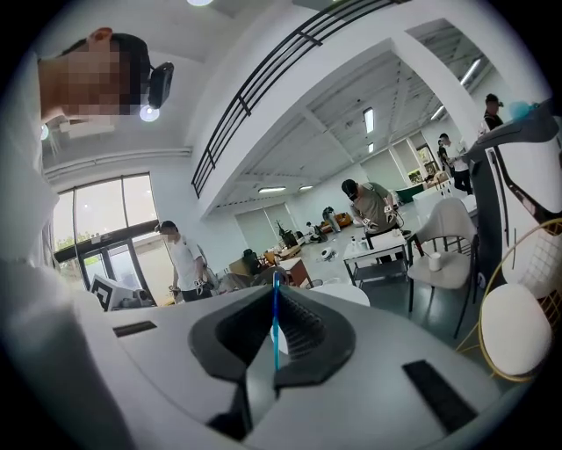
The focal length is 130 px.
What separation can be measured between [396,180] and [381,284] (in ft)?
16.448

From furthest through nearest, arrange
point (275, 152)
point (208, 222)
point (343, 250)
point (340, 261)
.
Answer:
point (208, 222), point (343, 250), point (340, 261), point (275, 152)

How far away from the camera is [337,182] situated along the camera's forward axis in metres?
5.439

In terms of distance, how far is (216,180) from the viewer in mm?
2678

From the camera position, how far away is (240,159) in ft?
6.781

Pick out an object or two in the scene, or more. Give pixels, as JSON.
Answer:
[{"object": "small white cup", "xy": [432, 261]}, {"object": "thin blue stick", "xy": [275, 330]}]

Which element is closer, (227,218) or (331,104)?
(331,104)

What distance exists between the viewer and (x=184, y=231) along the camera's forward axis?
339.0 cm

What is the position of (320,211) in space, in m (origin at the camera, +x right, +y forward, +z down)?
(1.902, 5.880, -0.419)

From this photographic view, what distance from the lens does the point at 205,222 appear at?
3917 millimetres

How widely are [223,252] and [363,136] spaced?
580.1 centimetres

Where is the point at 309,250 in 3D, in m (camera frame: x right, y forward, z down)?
(1.207, 5.136, 1.212)

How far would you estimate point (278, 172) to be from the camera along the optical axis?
3863mm

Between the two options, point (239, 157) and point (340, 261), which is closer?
point (239, 157)

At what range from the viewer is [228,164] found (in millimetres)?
2281

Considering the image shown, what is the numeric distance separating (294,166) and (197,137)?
3.248 metres

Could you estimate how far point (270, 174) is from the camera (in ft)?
11.943

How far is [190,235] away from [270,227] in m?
3.340
